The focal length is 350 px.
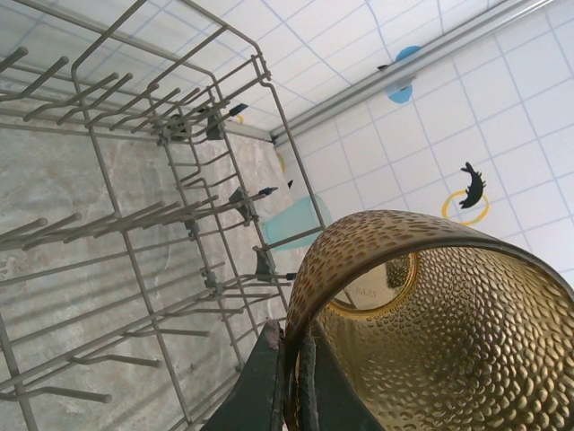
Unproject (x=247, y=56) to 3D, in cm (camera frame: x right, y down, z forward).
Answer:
(-5.4, -22.3, 48.6)

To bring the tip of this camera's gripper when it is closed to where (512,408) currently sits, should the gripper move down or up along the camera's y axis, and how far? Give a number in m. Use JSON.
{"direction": "down", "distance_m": 0.029}

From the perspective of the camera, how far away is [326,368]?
0.219 ft

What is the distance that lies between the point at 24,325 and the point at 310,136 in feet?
2.093

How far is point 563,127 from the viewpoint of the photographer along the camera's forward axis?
0.577 meters

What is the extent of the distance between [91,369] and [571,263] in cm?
71.0

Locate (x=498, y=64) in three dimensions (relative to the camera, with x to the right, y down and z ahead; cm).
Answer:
(37.3, -26.9, 61.1)

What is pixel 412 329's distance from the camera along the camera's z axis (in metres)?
0.148

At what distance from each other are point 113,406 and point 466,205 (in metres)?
0.629

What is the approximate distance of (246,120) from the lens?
693mm

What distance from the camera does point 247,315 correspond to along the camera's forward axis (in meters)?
0.479

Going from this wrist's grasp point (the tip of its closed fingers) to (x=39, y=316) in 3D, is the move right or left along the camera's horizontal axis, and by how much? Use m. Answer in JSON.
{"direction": "left", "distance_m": 0.192}

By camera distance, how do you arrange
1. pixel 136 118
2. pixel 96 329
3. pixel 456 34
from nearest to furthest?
pixel 96 329, pixel 136 118, pixel 456 34

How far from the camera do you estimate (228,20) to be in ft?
1.332

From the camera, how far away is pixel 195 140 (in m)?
0.518

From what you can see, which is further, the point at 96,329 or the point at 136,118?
the point at 136,118

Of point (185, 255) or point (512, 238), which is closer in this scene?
point (185, 255)

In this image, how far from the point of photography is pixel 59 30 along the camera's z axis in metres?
0.335

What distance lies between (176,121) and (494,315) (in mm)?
413

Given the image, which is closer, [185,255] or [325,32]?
[185,255]

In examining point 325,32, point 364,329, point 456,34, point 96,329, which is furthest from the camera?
point 456,34

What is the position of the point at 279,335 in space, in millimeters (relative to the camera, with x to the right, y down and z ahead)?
(-2, 28, 84)

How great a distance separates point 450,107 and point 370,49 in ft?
0.630

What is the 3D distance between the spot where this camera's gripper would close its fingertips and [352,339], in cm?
6.2

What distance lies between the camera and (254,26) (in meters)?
0.432

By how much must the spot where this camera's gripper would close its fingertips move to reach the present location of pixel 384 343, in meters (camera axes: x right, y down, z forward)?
(0.040, 0.021, 0.053)

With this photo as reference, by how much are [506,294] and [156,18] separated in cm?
40.0
